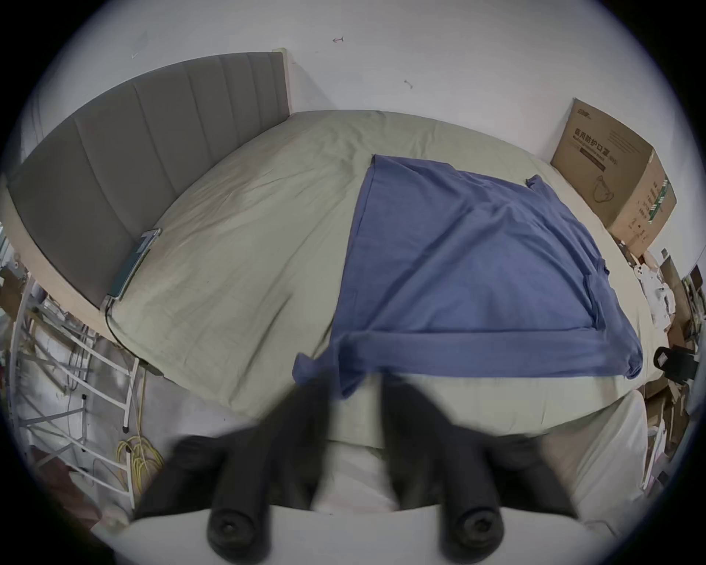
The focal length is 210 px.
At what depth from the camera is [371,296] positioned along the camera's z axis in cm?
21.8

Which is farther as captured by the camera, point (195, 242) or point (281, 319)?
point (195, 242)

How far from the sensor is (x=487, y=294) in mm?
219

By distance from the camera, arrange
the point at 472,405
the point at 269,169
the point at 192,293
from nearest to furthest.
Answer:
the point at 472,405
the point at 192,293
the point at 269,169

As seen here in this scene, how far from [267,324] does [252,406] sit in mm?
82

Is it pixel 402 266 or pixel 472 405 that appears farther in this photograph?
pixel 402 266

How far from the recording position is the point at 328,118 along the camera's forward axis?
675 mm

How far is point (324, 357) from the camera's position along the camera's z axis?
17.2cm

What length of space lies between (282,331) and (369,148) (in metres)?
0.473

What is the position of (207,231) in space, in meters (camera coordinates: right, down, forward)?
(-0.239, -0.085, 0.284)

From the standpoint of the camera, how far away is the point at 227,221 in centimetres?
29.6

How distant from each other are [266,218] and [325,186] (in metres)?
0.121

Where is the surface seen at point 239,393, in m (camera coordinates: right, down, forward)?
(-0.105, 0.102, 0.158)

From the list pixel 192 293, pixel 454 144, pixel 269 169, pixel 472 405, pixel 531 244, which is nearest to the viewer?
pixel 472 405

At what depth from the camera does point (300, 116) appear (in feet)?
2.444

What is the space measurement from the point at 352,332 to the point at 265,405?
0.346 feet

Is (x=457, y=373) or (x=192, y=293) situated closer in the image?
(x=457, y=373)

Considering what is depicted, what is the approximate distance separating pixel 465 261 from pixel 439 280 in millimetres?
54

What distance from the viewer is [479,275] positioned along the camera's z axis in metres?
0.234

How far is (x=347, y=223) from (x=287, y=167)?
0.237 metres

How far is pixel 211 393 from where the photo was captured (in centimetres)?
15.4

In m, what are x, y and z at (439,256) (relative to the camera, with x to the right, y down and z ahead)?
(0.107, -0.033, 0.245)

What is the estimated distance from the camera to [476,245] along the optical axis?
258mm
